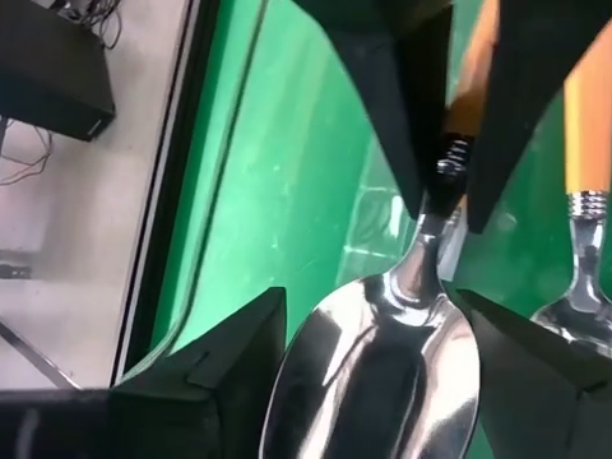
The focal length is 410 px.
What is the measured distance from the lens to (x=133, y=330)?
29.5cm

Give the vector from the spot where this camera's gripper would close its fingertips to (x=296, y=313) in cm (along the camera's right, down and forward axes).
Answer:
(-2.2, 2.6, 11.8)

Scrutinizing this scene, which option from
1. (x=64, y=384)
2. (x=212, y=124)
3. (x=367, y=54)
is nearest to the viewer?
(x=367, y=54)

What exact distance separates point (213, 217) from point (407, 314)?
0.691ft

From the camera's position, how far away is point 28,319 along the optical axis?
7.848 ft

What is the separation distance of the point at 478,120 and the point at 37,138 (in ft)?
10.374

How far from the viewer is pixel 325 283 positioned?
21.7cm

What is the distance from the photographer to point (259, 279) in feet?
0.811

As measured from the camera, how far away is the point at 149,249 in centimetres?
29.8

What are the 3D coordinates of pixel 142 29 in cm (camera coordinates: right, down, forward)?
(-84.2, -102.9, 218.5)

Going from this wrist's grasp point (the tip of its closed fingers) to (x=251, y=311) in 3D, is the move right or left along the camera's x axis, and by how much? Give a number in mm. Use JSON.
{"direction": "left", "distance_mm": 29}

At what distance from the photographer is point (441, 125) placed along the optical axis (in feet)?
0.345

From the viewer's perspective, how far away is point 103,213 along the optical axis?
210.4 cm

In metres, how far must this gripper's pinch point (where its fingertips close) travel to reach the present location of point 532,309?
0.085

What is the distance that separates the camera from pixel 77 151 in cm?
238.2

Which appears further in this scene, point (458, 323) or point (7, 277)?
point (7, 277)

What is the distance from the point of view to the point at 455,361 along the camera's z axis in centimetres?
8.4

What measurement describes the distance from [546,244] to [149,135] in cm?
204.0

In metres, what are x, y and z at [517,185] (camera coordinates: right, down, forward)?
(0.087, -0.018, 0.164)

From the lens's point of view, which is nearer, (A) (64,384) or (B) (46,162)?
(A) (64,384)

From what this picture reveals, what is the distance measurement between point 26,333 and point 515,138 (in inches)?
112.38

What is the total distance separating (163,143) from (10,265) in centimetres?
276.3

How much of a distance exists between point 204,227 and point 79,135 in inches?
90.15

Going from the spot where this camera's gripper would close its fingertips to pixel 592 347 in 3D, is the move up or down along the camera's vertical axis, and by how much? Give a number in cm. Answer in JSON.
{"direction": "down", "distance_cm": 2.0}

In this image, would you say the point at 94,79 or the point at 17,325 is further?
the point at 17,325

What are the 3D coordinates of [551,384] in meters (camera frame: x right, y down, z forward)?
(0.040, 0.025, 0.064)

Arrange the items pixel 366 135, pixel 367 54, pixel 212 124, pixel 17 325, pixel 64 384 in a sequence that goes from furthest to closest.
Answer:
pixel 17 325 > pixel 64 384 > pixel 212 124 > pixel 366 135 > pixel 367 54
